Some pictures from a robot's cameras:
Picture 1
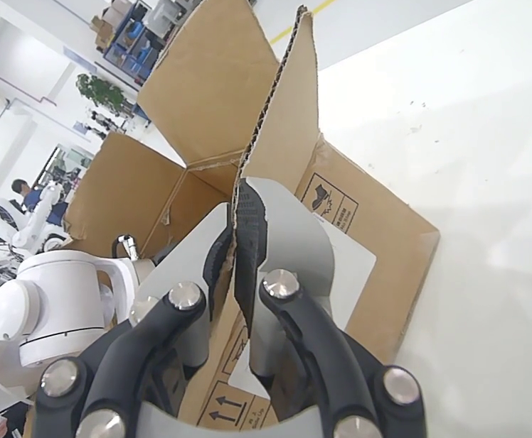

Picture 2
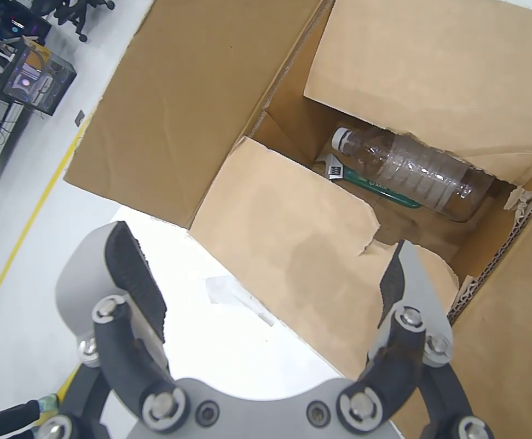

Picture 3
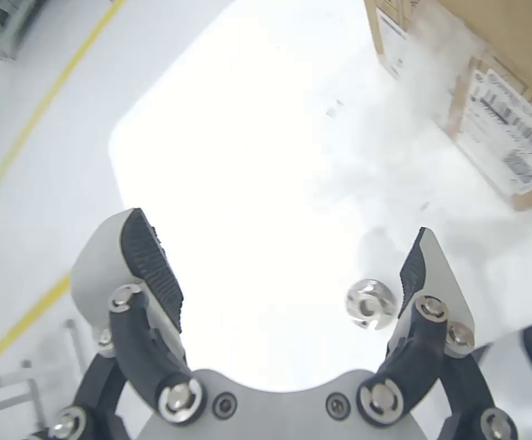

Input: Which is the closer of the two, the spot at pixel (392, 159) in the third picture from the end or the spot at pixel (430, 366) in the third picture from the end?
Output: The nearer one is the spot at pixel (430, 366) in the third picture from the end.
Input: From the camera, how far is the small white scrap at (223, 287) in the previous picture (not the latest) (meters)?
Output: The depth is 0.449 meters.
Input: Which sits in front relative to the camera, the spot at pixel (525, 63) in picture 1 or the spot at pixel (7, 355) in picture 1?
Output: The spot at pixel (7, 355) in picture 1, it seems.
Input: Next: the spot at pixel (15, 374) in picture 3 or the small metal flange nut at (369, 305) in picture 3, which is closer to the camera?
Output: The small metal flange nut at (369, 305) in picture 3, by the look of it.
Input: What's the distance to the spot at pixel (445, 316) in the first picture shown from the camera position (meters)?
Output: Depth: 0.281 meters.
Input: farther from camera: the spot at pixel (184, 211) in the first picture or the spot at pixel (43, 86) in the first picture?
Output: My answer is the spot at pixel (43, 86) in the first picture.
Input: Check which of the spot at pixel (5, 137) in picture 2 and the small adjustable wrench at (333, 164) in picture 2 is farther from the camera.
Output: The spot at pixel (5, 137) in picture 2.
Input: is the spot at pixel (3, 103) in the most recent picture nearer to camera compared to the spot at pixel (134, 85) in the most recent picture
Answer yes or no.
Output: no
